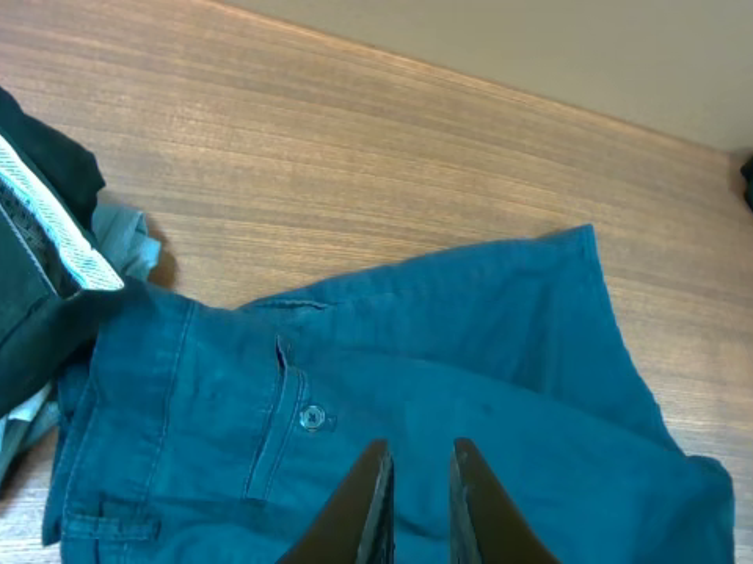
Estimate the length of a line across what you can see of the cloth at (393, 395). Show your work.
Actual size ≈ 45.2 cm
Opposite edges: (59, 397), (651, 394)
Size in the image = √((651 - 59)² + (397 - 394)²) = 592 px
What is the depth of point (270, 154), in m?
0.449
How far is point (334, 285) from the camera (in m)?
0.402
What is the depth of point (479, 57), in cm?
55.5
